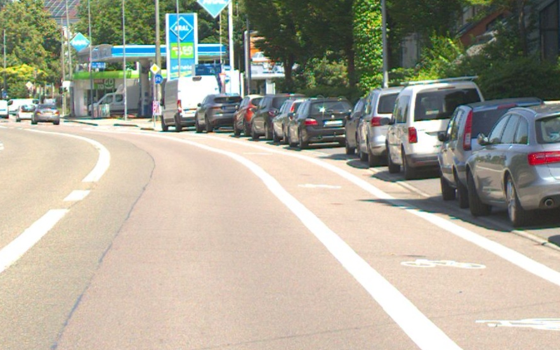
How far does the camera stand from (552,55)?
175 ft

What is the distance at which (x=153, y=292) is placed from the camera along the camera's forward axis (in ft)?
54.4

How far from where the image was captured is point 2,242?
72.9 feet

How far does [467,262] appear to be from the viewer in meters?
20.7

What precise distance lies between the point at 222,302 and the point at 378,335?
6.85 feet

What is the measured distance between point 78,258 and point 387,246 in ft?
13.7

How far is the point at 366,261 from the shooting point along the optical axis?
20.4 meters

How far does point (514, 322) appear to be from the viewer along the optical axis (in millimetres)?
15127

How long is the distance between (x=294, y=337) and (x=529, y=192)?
13783mm

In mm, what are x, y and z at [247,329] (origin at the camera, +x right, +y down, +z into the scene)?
(-210, 997, 14128)

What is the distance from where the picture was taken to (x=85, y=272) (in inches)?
723

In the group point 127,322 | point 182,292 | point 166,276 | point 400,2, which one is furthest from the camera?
point 400,2

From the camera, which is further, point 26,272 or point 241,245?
point 241,245

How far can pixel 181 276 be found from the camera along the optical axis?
18.0m

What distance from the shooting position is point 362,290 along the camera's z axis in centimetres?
1737

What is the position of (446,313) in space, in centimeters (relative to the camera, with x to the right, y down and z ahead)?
(119, 98, 1563)

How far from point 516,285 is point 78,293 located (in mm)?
4044

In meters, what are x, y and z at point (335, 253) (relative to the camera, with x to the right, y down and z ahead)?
(0.54, 0.76, 21.18)

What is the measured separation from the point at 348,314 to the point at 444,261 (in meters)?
5.65

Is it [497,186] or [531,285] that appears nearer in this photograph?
[531,285]

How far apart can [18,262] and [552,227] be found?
911cm

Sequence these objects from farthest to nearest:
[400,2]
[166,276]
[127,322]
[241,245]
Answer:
[400,2]
[241,245]
[166,276]
[127,322]
